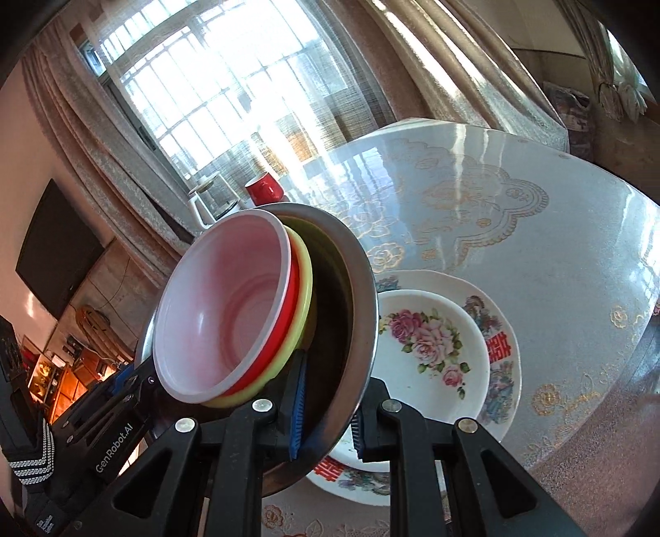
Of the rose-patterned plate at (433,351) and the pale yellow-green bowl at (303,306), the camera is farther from the rose-patterned plate.
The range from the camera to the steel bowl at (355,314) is 101mm.
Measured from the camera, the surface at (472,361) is 161mm away.
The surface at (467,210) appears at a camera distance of 311mm.
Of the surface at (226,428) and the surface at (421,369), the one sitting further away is the surface at (421,369).
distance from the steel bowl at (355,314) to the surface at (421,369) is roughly 126mm
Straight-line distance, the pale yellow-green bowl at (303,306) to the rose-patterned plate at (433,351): 139mm.
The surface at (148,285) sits 1289mm from the camera.
